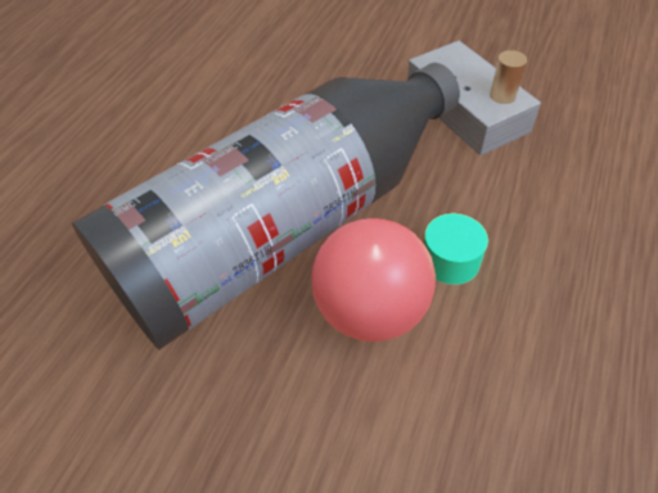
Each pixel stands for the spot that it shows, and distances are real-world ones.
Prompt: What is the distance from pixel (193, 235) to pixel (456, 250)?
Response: 0.13m

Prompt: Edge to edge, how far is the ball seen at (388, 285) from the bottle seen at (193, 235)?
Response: 0.01m

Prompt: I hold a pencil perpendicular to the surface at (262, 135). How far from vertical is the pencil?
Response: 7 deg

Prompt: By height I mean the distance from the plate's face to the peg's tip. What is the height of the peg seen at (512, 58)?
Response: 0.03m

